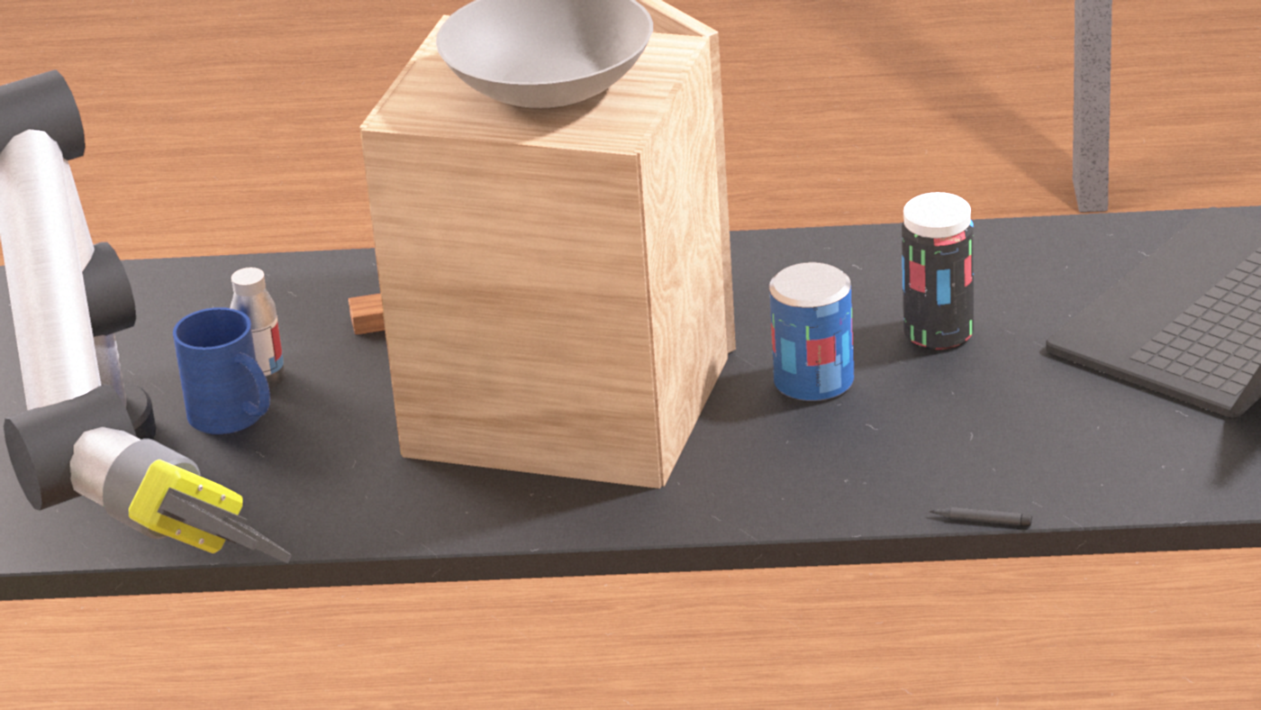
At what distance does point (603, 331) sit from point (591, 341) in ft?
0.058

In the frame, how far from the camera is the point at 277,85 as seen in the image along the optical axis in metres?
5.530

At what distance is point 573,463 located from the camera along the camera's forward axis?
2.820 meters

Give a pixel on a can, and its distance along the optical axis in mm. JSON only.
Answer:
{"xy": [811, 332], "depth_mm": 2860}

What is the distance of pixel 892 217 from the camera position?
197.30 inches

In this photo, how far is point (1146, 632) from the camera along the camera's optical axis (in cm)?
408.4

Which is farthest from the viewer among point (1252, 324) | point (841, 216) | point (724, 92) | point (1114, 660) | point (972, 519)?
point (724, 92)

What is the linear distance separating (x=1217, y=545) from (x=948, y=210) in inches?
16.20

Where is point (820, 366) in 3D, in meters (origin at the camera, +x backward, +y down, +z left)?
(-2.880, 0.010, -0.173)

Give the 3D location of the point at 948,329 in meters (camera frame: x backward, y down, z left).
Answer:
(-2.948, -0.024, -0.296)

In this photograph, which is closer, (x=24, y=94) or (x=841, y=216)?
(x=24, y=94)

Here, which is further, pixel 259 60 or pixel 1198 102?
pixel 259 60

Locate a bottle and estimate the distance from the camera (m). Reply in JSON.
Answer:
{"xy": [260, 322], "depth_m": 2.945}

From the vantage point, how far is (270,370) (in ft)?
9.764

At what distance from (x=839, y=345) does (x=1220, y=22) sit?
9.226 ft

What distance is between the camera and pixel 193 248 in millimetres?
5072

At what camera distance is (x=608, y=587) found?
424.1cm

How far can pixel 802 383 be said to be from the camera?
2.892m
